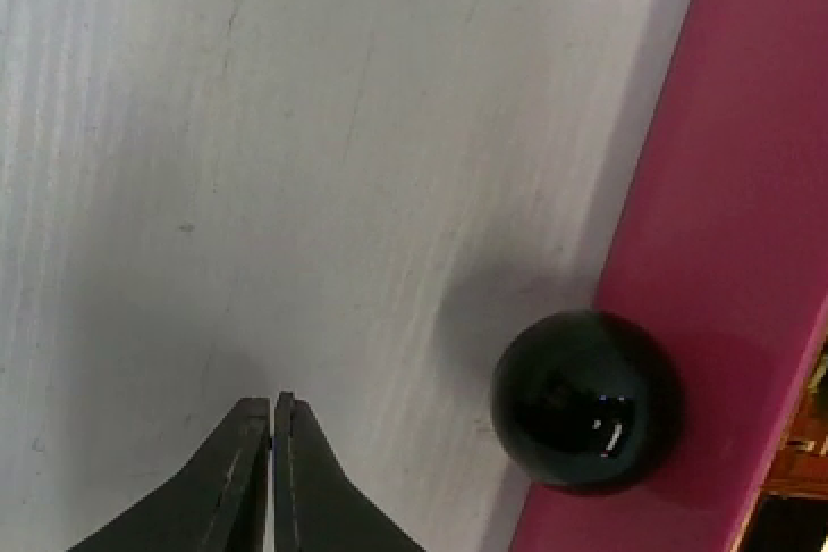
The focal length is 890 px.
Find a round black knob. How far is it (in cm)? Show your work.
Location: (588, 389)
Endpoints: (493, 402), (681, 402)
Span in pixels = 681 - 493 = 188 px
Real span: about 2.9 cm
Depth = focal length * real span / span in pixels = 890 * 2.9 / 188 = 13.7 cm
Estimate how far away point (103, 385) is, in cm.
14.4
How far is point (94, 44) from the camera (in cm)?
12.6
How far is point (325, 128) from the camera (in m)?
0.141
